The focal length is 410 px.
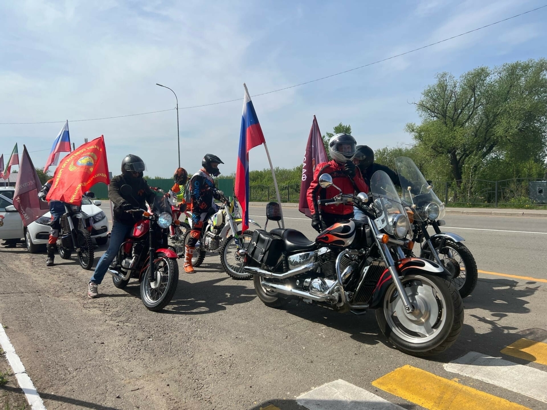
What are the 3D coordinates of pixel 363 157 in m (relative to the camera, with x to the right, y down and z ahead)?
(1.20, -0.63, 5.48)

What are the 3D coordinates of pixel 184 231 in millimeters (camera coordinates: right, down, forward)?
(-1967, 590, 9062)

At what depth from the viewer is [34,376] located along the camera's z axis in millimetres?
3324

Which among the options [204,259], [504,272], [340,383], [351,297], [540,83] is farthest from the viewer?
[540,83]

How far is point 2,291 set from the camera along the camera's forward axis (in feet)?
19.5

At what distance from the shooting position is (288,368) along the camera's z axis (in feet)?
11.2

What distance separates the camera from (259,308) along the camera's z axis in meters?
5.05

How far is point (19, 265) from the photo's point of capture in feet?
26.3

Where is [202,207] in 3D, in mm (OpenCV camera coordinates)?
(-1265, 49, 7301)

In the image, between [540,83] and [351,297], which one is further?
[540,83]

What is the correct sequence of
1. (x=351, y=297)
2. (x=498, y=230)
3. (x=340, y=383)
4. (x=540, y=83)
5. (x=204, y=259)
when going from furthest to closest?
(x=540, y=83) > (x=498, y=230) > (x=204, y=259) > (x=351, y=297) > (x=340, y=383)

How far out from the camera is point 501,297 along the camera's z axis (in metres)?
5.17

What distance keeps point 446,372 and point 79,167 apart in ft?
21.6

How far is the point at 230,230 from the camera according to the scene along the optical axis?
6988 mm

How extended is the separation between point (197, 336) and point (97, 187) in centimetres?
5131

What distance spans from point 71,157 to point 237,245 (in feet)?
11.6

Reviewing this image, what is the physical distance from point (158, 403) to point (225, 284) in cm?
343

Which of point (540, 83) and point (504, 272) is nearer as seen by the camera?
point (504, 272)

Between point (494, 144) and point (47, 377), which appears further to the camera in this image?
point (494, 144)

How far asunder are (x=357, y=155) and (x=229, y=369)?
325 centimetres

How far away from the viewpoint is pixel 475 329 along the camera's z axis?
4129mm

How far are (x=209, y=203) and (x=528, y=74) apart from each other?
2865 cm

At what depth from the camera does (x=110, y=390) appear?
3.10 m
